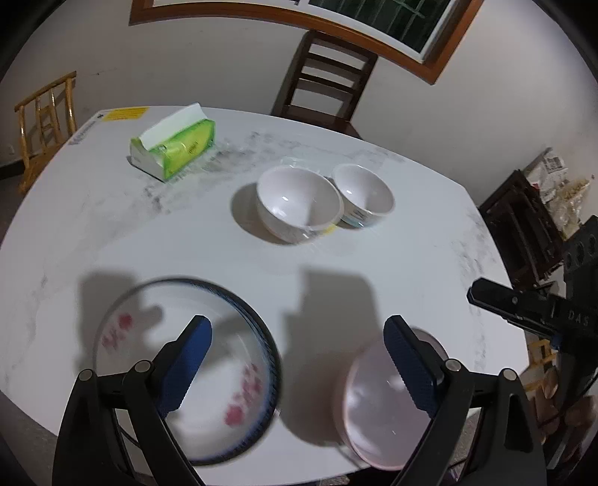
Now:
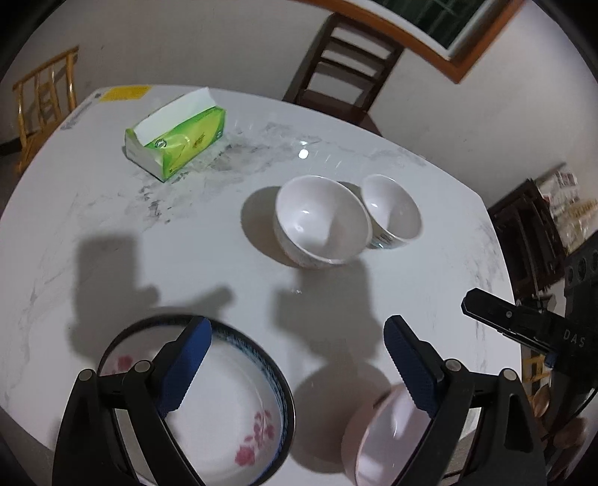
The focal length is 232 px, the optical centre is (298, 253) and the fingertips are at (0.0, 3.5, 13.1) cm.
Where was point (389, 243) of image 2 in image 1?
[363, 218]
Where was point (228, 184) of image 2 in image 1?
[219, 182]
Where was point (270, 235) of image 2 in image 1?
[256, 218]
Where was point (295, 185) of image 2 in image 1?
[273, 174]
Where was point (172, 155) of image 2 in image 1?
[172, 158]
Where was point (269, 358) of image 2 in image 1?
[255, 317]
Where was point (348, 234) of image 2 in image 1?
[324, 212]
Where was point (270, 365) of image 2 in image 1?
[256, 323]
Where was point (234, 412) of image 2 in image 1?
[223, 372]
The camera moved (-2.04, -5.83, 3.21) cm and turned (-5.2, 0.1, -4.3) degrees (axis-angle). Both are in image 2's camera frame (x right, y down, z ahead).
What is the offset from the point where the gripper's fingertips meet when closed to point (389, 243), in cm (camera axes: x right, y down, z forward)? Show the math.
Same point in image 1: (363, 218)
Lens distortion: small
Corrected for the turn = (363, 218) rotated by (5.2, -0.1, 4.3) degrees = (367, 201)
Parallax in y = 201 − 243 = -42 px
Pixels from centre = 201 − 253 = -52 px
Depth = (focal length × move down − pixels from centre × move ahead) ÷ parallax = (232 × (-5.83) − (-52) × 3.21) ÷ (-42) = (-1352.56 − (-166.92)) ÷ (-42) = -1185.64 ÷ (-42) = 28.2 cm
Right of the camera ≈ 11.8 cm
Down from the camera ≈ -1.4 cm
From the fingertips = (right, down, depth) − fingertips = (11.8, -1.4, 28.2) − (0.0, 3.5, 13.1) = (11.8, -4.9, 15.1) cm
Between the fingers? no
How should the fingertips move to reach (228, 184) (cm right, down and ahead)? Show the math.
Same point in image 1: (219, 182)
Lens distortion: too large to triangulate
Estimated depth ≈ 29.8 cm
Right of the camera ≈ -9.6 cm
Down from the camera ≈ -9.6 cm
From the fingertips = (right, down, depth) − fingertips = (-9.6, -9.6, 29.8) − (0.0, 3.5, 13.1) = (-9.6, -13.1, 16.7) cm
Between the fingers? no
